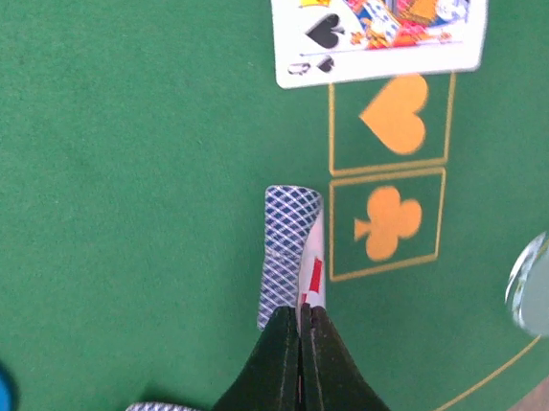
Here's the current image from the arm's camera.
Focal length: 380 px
### Width across the orange heart symbol at 399,113, please.
About 0.028 m.

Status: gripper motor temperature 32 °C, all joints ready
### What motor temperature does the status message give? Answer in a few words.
32 °C

### Please report the distance between the lens and the orange club symbol at 390,221.
About 0.160 m.

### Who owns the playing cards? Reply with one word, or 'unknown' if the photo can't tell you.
Unknown

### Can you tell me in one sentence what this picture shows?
A dark gripper is at a bent card with a patterned back on a green surface printed with suit symbols, with a face card lying nearby.

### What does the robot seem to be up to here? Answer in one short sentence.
It seems to be handling playing cards on a table.

